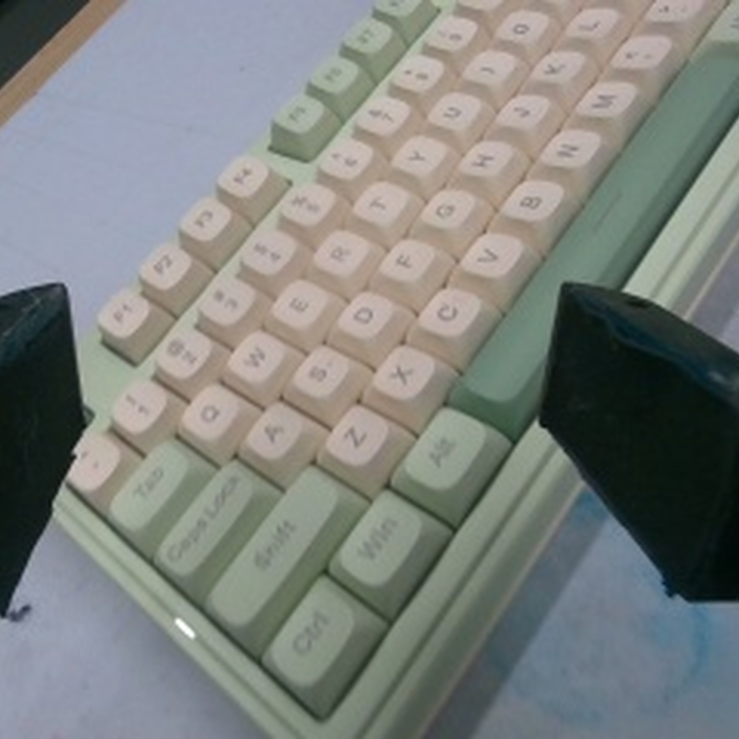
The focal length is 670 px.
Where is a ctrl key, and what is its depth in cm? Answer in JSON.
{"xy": [327, 638], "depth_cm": 13.2}
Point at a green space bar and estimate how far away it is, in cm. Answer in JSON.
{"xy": [601, 247], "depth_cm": 15.4}
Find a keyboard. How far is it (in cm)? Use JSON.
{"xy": [318, 491], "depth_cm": 14.9}
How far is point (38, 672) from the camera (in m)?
0.188
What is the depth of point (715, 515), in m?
0.074
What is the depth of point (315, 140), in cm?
21.2
